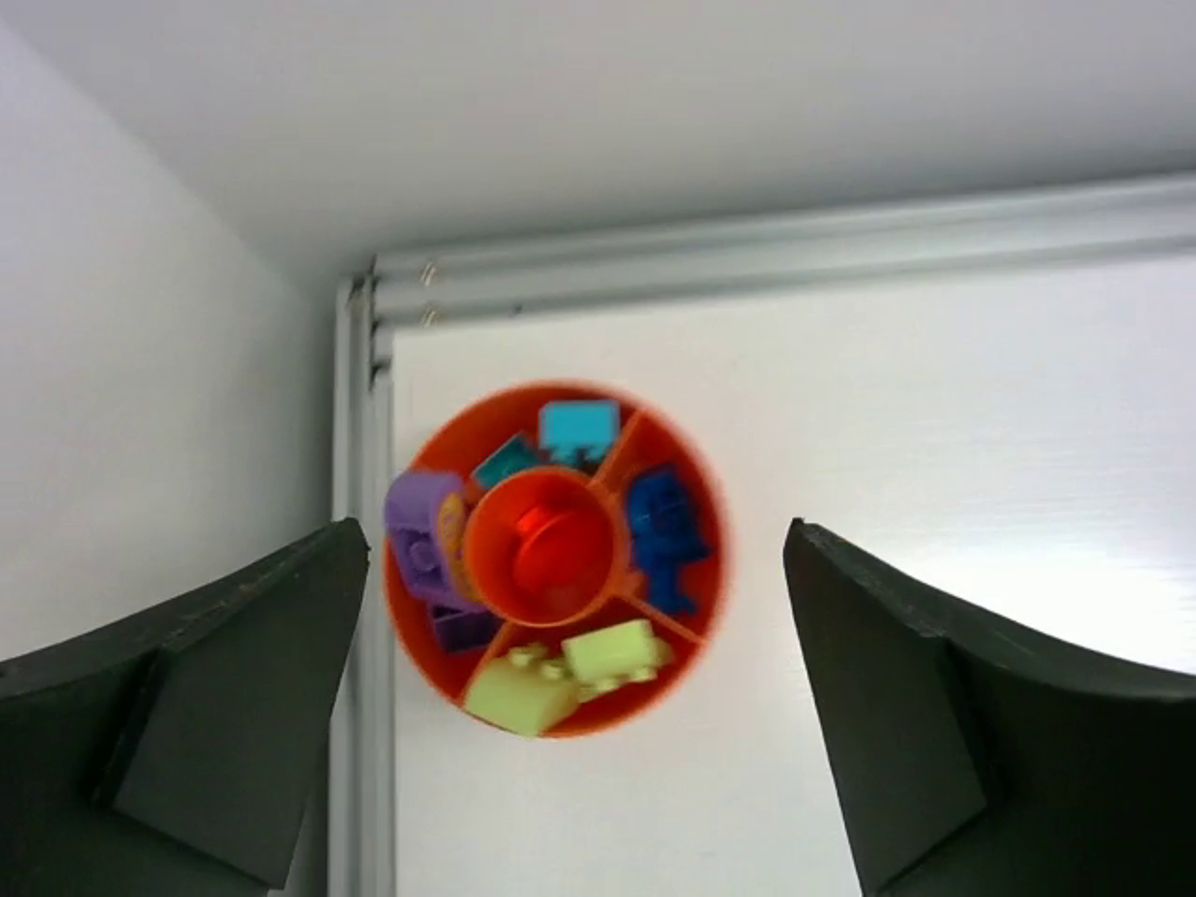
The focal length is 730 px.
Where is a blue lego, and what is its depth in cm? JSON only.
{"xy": [580, 430], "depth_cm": 32.1}
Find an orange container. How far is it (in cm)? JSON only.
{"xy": [546, 552], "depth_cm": 35.0}
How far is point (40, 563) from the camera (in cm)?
27.3
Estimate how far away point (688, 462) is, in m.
0.324
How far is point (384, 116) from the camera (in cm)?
34.3
